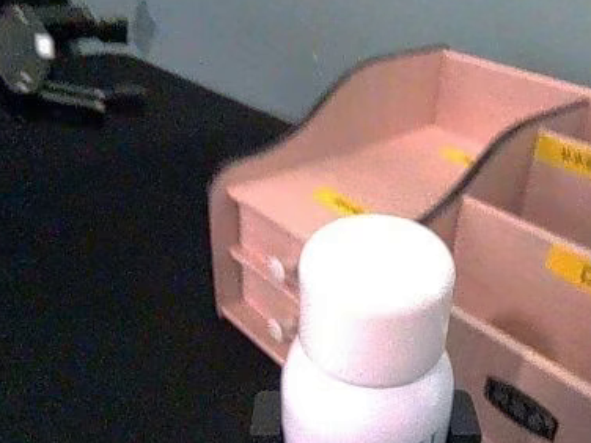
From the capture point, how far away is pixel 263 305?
1.166ft

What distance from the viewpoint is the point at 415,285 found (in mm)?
118

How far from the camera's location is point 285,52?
25.55 inches

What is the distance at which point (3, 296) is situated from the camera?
39.2 cm

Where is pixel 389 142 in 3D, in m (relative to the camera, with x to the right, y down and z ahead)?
(0.062, -0.052, 0.402)

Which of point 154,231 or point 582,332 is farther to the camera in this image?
point 154,231

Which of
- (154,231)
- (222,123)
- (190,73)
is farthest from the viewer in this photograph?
(190,73)

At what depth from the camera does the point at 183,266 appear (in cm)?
42.2

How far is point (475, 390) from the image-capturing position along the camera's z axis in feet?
0.771

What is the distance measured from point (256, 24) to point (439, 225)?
455 mm

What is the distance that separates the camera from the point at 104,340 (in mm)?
357

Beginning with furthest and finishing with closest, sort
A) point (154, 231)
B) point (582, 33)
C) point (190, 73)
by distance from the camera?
1. point (190, 73)
2. point (154, 231)
3. point (582, 33)

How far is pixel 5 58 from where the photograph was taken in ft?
1.223

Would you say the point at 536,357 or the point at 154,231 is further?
the point at 154,231

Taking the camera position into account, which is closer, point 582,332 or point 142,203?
point 582,332

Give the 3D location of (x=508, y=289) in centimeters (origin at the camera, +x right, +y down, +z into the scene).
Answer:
(9.8, 3.1, 27.8)

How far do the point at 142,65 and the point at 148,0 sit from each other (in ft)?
0.278

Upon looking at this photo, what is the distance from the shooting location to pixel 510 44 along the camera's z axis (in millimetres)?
452

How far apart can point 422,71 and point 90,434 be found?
0.941 ft

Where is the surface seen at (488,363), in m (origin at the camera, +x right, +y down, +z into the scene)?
(0.072, 0.053, 0.226)

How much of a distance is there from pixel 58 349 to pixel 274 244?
136 mm

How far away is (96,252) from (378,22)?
0.307 m

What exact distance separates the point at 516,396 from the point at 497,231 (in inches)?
3.22
